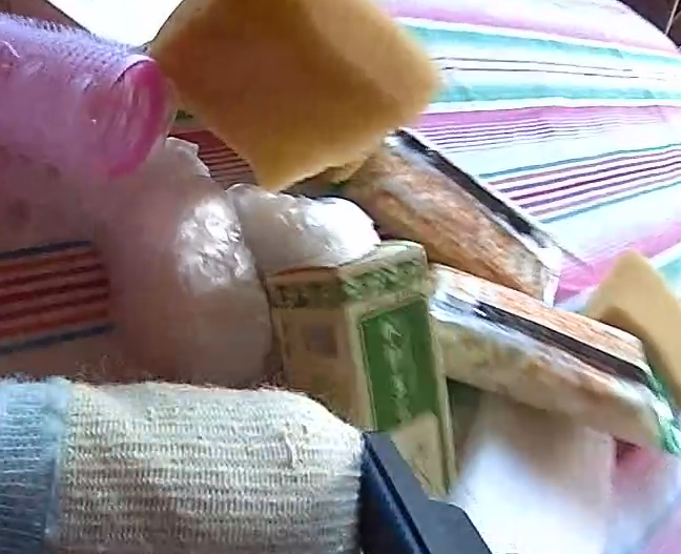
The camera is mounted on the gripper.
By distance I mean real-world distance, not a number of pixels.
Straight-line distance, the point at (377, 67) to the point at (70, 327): 11 cm.
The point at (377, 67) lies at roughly 16 cm from the camera.
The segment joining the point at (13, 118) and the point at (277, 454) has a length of 11 cm.
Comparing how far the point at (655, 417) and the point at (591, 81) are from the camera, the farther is the point at (591, 81).
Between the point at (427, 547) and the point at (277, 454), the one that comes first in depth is the point at (427, 547).
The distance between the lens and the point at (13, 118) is 15 cm.
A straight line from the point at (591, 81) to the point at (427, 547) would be 45 cm long.
